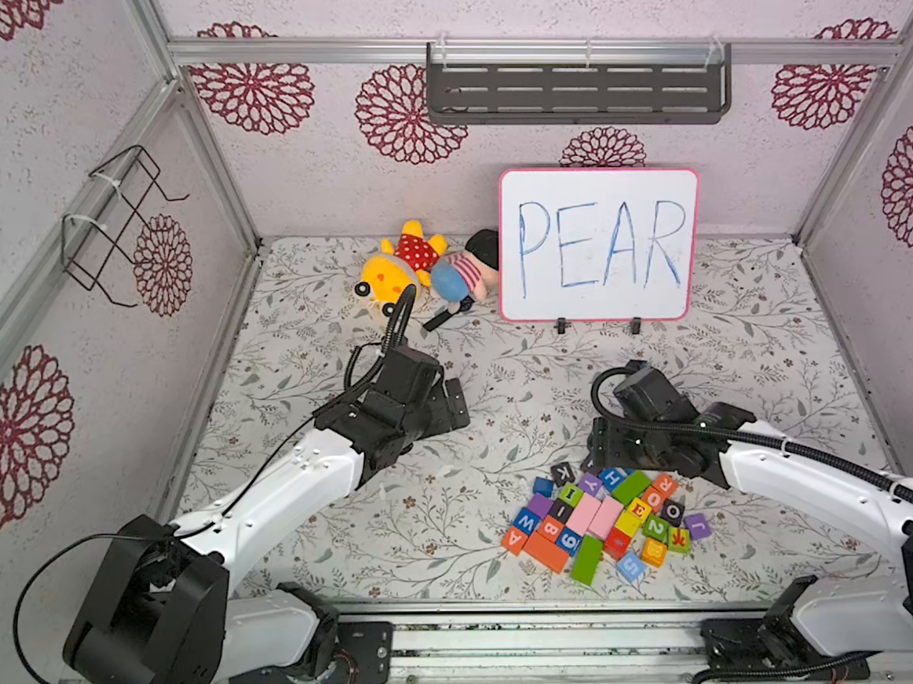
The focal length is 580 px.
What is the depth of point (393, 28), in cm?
93.6
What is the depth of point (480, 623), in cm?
78.9
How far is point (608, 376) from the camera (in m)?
0.780
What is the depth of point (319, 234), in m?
1.261
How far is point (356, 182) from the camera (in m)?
1.170
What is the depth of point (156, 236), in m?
0.956
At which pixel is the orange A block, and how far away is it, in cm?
(513, 540), 83.5 cm
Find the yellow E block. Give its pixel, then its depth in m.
(630, 521), 0.847 m
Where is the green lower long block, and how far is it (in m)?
(587, 559), 0.833 m
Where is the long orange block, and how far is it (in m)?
(542, 550), 0.834 m
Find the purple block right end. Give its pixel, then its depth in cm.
(699, 525), 85.1 cm
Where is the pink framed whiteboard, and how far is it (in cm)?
(575, 244), 103.4 cm
